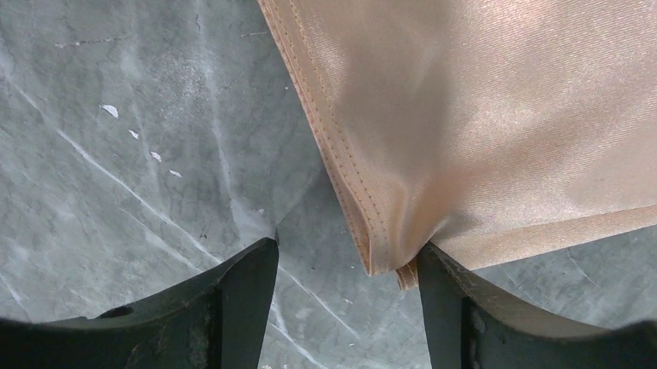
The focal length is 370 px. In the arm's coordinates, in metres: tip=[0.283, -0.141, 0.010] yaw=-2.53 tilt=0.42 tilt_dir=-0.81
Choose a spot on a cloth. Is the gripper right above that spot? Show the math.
Cloth: at (515, 114)
Spot straight below the gripper: (346, 240)
Error right in the image ≈ 0.057 m
Error up in the image ≈ 0.055 m
Image right, in the arm's axes = (cos(yaw), sin(yaw)) = (cos(-2.53), sin(-2.53)) = (-0.819, -0.574)
Image up, in the arm's axes = (-sin(yaw), cos(yaw)) = (0.574, -0.819)
Move = error right × image right + error up × image up = 0.057 × (-0.819, -0.574) + 0.055 × (0.574, -0.819) = (-0.015, -0.078) m
New position = tip + move = (0.283, -0.141) + (-0.015, -0.078) = (0.268, -0.219) m
Length of the move = √((-0.015)² + (-0.078)²) = 0.079 m
Lined up (within 0.02 m)? 0.079 ≥ 0.02, so no
